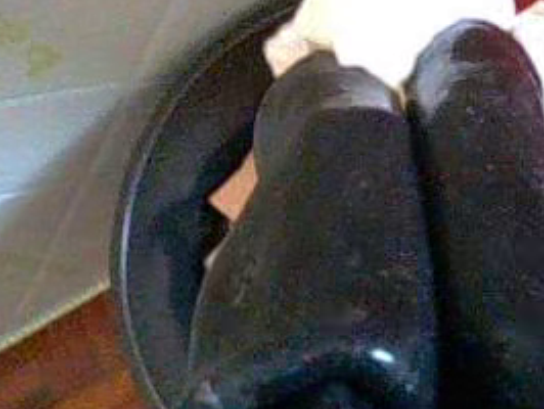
Where in the image can you see the black waste bin?
=> (x=170, y=193)
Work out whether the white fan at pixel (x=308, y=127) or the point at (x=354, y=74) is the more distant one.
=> no white fan visible
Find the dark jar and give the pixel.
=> dark jar not visible
